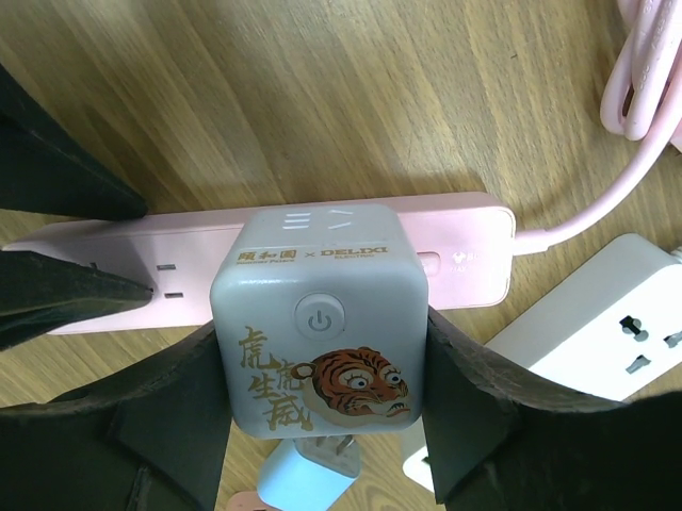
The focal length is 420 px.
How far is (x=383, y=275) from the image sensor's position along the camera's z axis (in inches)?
4.00

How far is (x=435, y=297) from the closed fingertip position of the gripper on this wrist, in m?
0.048

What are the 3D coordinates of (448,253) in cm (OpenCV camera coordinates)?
(4.1, -0.2, 16.3)

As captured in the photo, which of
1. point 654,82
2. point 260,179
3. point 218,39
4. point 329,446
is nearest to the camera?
point 654,82

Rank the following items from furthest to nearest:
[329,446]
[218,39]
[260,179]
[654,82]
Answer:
[329,446], [260,179], [218,39], [654,82]

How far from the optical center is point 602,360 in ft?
0.599

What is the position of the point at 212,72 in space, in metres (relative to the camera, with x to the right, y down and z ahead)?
(-0.050, -0.071, 0.159)

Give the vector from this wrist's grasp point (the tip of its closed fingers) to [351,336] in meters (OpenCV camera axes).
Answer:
(0.007, 0.001, -0.042)

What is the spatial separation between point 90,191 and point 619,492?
166 mm

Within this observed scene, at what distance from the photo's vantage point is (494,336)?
0.695 feet

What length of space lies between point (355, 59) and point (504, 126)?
6.5 centimetres

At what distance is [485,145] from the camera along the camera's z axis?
172 mm

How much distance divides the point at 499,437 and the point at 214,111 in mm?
152

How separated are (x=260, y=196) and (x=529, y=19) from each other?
123 mm

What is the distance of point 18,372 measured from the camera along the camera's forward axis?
0.219 metres

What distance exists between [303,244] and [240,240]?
0.020m

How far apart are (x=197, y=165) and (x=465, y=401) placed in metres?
0.142

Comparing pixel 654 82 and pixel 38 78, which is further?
pixel 38 78

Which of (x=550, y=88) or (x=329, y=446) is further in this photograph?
(x=329, y=446)

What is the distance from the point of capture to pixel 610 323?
17.4cm

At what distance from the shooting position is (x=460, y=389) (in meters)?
0.084

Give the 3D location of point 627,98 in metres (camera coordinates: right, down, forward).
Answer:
(0.101, -0.057, 0.148)

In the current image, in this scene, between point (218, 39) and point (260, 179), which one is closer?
point (218, 39)

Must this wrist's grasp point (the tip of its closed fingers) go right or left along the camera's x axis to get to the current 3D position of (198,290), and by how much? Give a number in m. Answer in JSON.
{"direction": "left", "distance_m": 0.053}

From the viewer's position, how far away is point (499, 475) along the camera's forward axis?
61mm

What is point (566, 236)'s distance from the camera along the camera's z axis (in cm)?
17.1

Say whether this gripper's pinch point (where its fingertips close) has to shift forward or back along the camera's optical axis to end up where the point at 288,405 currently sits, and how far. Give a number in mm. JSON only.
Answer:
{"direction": "back", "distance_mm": 34}
